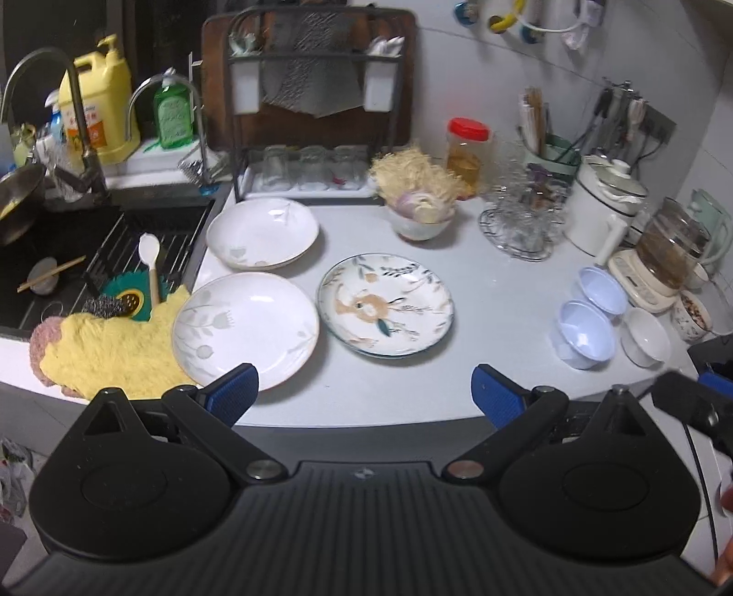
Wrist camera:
Relative to the camera, the surface at <572, 136> is deeper than the surface at <423, 424> by 35.6 cm.
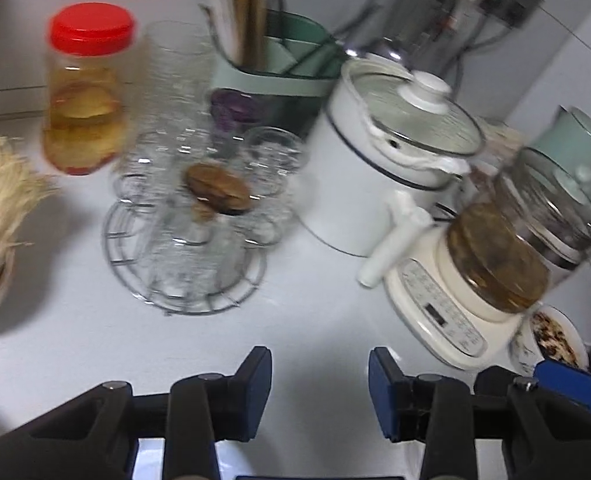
Relative to the camera, the surface at <144, 350> is deeper than the surface at <520, 406> by 27.8 cm.
